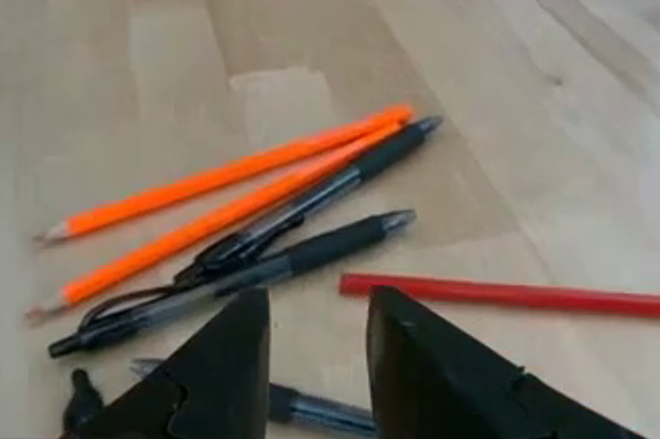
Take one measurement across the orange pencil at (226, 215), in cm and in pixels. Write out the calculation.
Actual span ≈ 16.9 cm
Endpoints: (32, 313), (398, 130)
Span in the image = √((398 − 32)² + (313 − 130)²) = 409 px
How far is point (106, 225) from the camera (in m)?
0.261
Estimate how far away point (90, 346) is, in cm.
22.1
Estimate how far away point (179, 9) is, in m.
0.381
